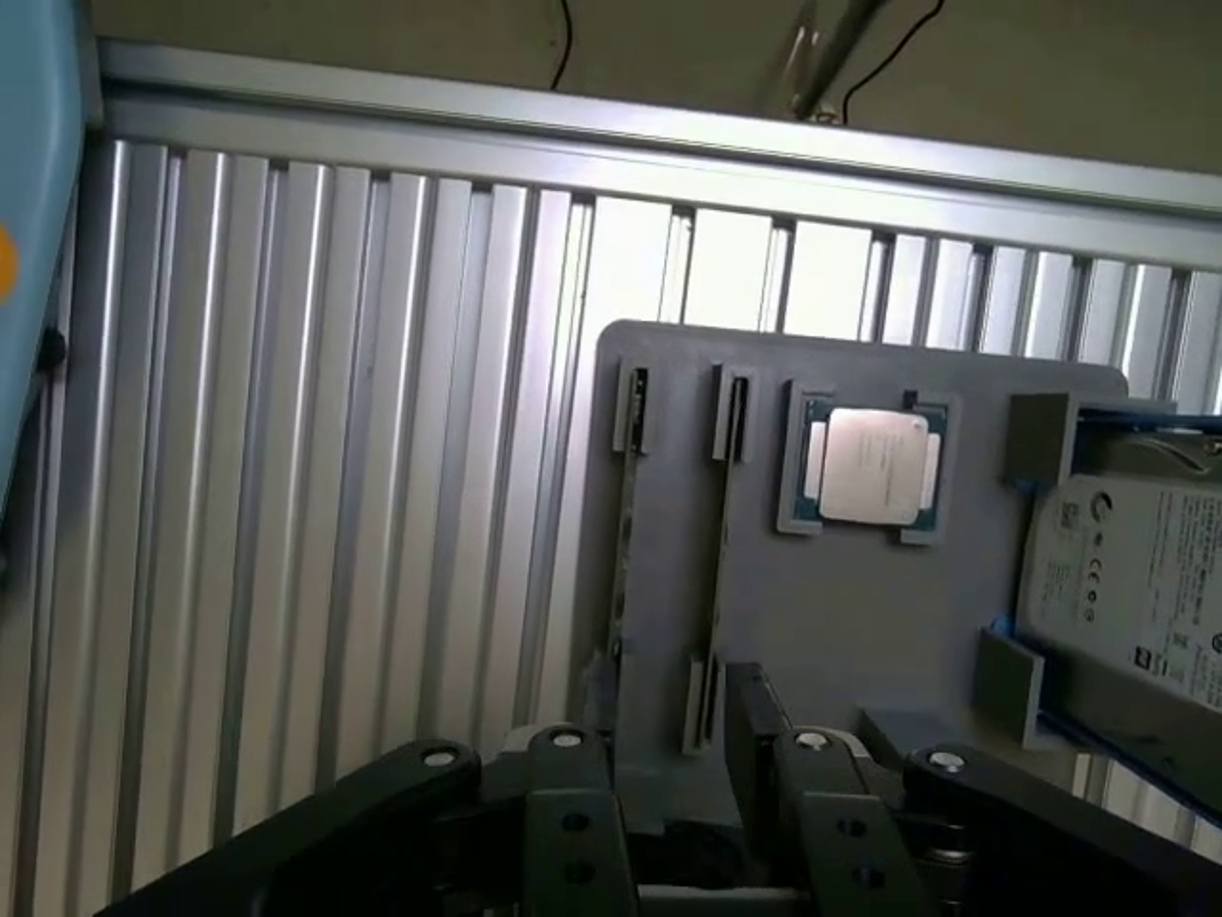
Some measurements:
required jaw opening for the square silver processor chip: 4 cm
the square silver processor chip depth value: 28 cm
